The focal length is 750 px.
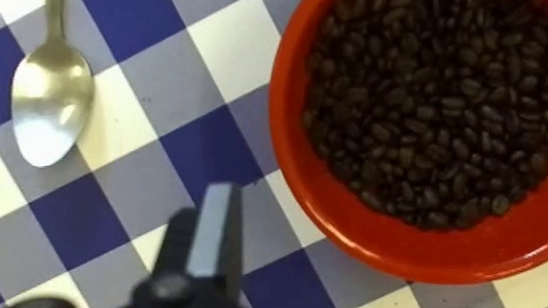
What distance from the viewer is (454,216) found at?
37.2 centimetres

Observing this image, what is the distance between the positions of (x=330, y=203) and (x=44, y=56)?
0.553 feet

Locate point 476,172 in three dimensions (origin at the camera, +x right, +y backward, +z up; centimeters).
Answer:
(10.0, -36.9, -0.9)

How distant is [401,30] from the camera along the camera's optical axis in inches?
14.02

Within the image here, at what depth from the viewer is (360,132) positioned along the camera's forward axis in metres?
0.371

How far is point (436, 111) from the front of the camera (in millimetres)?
369

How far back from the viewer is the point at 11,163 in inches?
16.66

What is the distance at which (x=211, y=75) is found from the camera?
0.397 m

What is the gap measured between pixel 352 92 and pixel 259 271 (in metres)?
0.121

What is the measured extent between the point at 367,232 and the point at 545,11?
0.440 feet

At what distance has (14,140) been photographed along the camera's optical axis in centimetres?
41.9

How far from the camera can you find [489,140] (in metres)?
0.365

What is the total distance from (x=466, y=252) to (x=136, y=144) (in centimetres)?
18.2

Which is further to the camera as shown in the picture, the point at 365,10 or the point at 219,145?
the point at 219,145

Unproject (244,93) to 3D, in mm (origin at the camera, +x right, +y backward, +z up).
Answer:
(-16, -397, 32)

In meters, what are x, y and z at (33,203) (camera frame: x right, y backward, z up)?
(-0.134, -0.428, -0.028)

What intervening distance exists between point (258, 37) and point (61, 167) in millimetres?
132

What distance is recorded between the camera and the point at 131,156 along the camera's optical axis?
0.414 meters
